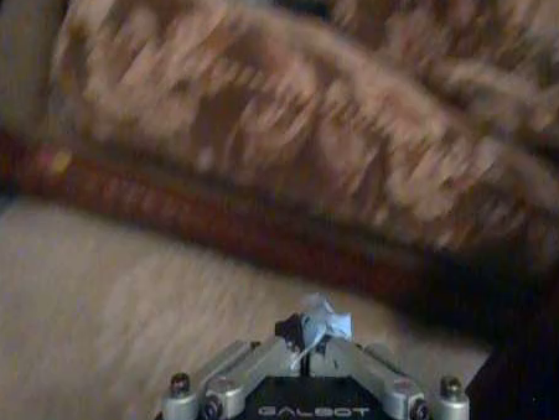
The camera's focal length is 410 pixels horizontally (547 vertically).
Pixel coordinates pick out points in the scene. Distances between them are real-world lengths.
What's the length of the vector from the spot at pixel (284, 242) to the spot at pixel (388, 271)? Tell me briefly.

Approximately 12.1 inches.

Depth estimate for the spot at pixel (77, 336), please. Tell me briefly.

I'd estimate 30.6 inches.

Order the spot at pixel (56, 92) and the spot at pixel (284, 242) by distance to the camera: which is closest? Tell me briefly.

The spot at pixel (56, 92) is nearer the lens.

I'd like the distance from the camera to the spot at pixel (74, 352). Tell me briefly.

29.7 inches or so.

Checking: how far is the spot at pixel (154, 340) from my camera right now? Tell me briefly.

Depth: 33.2 inches.

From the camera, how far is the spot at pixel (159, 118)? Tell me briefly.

It's 29.1 inches away.

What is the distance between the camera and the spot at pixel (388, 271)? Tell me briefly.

It's roughly 43.4 inches from the lens.

